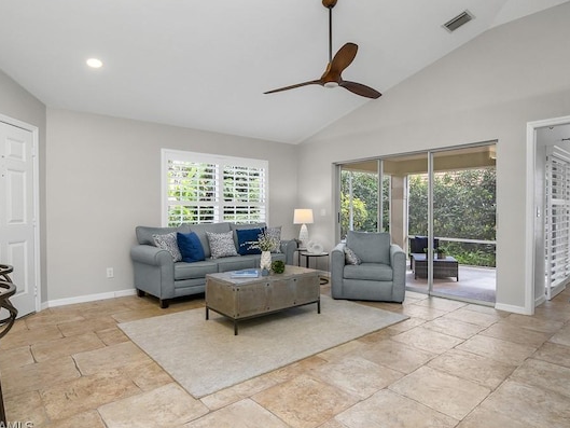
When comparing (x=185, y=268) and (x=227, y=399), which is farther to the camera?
(x=185, y=268)

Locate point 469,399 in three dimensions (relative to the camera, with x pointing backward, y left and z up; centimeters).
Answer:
(-231, -124, -124)

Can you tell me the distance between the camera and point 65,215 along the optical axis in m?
4.82

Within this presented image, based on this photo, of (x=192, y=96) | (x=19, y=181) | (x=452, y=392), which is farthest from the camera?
(x=192, y=96)

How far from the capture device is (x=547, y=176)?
460 centimetres

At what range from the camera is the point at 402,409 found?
2.23 meters

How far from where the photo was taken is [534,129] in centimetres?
402

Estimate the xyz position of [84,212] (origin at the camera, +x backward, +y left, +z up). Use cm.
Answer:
(-496, 272, 2)

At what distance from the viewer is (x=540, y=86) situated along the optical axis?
3.93 m

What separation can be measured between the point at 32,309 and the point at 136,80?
3.04 meters

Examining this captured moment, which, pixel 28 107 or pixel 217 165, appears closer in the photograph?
pixel 28 107

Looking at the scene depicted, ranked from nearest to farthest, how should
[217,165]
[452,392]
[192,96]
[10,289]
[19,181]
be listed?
1. [10,289]
2. [452,392]
3. [19,181]
4. [192,96]
5. [217,165]

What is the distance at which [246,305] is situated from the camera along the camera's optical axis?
366 cm

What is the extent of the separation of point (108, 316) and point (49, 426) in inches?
89.4

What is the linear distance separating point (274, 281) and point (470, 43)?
3.99 metres

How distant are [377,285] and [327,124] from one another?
10.7 ft

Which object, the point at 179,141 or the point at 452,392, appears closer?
the point at 452,392

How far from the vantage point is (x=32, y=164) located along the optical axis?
4.42 meters

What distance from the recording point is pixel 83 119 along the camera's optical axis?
16.2 feet

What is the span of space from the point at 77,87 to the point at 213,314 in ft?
10.5

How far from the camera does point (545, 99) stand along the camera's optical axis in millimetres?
3894

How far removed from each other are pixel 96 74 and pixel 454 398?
477 cm

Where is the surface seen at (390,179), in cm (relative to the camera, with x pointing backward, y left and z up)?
(-575, -175, 57)
